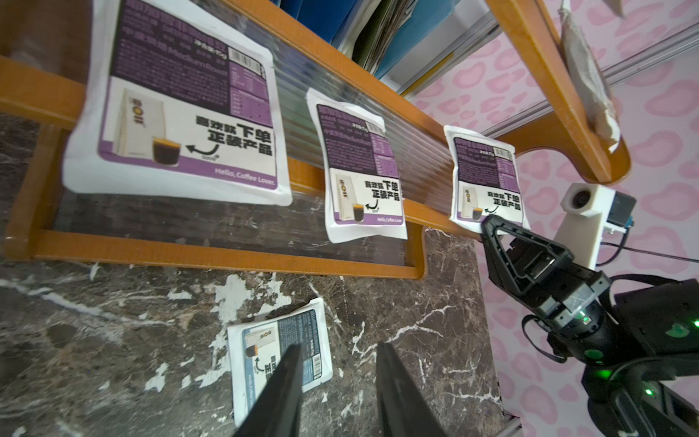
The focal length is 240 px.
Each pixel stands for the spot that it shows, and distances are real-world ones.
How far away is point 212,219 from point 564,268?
1.230 feet

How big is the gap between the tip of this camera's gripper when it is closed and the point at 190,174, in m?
0.10

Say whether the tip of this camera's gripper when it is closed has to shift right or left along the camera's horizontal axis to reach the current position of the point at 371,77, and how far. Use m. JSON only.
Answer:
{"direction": "right", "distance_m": 0.031}

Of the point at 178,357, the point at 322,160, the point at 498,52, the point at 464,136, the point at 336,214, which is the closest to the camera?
the point at 336,214

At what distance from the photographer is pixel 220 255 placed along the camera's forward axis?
0.26 m

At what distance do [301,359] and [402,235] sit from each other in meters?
0.15

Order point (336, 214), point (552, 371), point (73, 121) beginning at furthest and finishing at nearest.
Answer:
1. point (552, 371)
2. point (336, 214)
3. point (73, 121)

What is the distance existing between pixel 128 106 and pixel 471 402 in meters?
0.67

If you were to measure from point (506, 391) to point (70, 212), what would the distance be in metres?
0.91

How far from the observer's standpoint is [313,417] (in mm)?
299

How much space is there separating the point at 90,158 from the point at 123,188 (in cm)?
1.4

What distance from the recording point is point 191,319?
248mm

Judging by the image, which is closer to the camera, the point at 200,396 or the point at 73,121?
the point at 73,121

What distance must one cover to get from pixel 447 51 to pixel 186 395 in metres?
0.48

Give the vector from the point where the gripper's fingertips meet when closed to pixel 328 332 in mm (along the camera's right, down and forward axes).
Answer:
(-17, 98, 245)

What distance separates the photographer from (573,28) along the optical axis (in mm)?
197

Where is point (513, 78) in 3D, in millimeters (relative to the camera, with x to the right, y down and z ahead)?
(415, -316, 589)

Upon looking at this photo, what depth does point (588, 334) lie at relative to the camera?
242 millimetres

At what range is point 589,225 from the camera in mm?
250

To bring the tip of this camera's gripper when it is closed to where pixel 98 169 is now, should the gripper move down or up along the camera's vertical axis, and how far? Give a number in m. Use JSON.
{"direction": "up", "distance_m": 0.069}

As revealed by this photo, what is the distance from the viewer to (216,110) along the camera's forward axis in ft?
0.45

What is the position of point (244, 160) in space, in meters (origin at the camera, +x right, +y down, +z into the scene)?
(-0.055, -0.031, 0.139)

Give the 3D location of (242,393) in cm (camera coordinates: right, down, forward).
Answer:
(-10.4, 17.3, 25.6)

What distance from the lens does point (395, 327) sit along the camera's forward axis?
42.0 cm

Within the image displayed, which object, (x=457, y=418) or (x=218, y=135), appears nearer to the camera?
(x=218, y=135)

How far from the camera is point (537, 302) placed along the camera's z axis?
0.23m

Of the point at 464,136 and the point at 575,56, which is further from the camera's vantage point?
the point at 464,136
